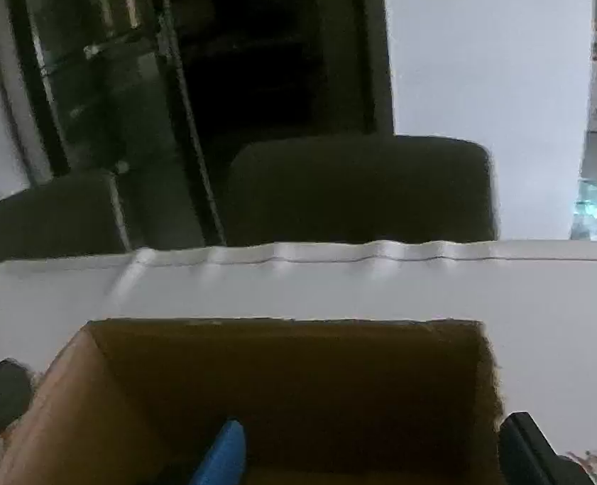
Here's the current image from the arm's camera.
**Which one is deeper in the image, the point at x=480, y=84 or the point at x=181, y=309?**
the point at x=480, y=84

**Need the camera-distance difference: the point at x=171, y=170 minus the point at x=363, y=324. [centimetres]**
The gap is 146.2 cm.

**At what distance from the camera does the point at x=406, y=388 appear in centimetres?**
Around 21.3 cm.

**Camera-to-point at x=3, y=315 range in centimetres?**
About 58.3 cm from the camera.

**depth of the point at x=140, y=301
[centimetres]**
That's 53.1 cm.

